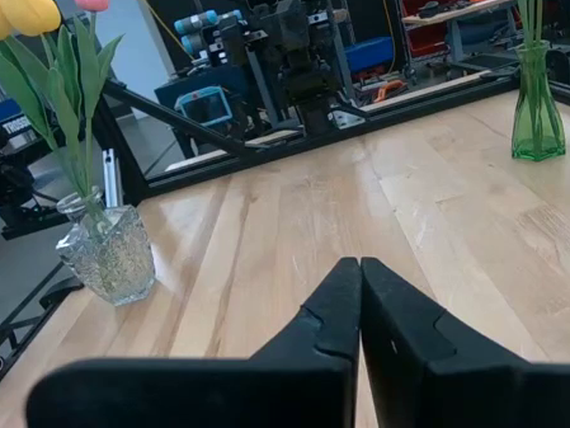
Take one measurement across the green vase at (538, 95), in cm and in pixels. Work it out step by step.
True size ≈ 12.9 cm
Edge pixels: (538, 43), (538, 160)
Apparent size = 160 - 43 = 117 px
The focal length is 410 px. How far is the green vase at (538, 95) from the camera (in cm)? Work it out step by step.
Distance = focal length × true size / apparent size = 410 × 12.9 / 117 = 45.2 cm
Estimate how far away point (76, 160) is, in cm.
38.7
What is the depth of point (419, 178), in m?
0.52
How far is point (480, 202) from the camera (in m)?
0.43
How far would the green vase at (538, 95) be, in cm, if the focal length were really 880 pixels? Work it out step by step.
Distance = focal length × true size / apparent size = 880 × 12.9 / 117 = 97.0 cm
